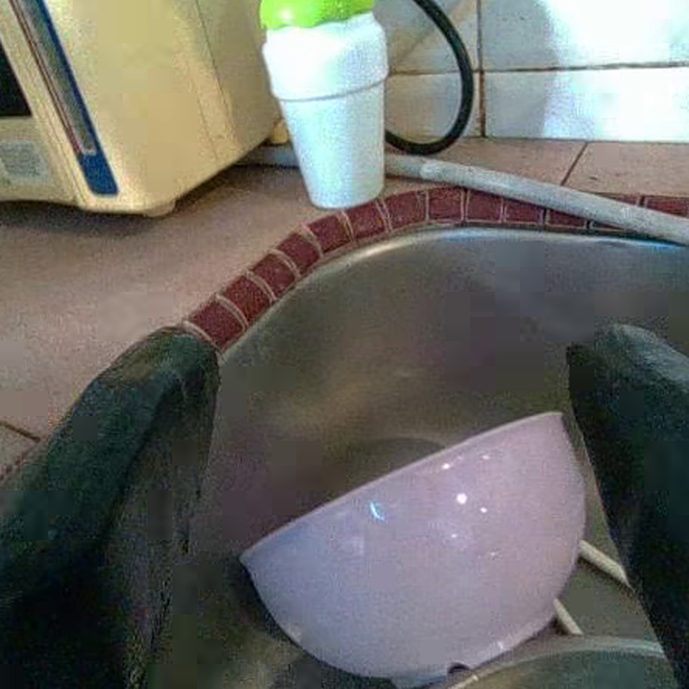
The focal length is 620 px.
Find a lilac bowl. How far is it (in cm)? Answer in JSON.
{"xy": [432, 543], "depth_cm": 19.4}
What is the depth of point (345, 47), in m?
0.249
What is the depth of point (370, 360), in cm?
28.4
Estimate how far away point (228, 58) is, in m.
0.299
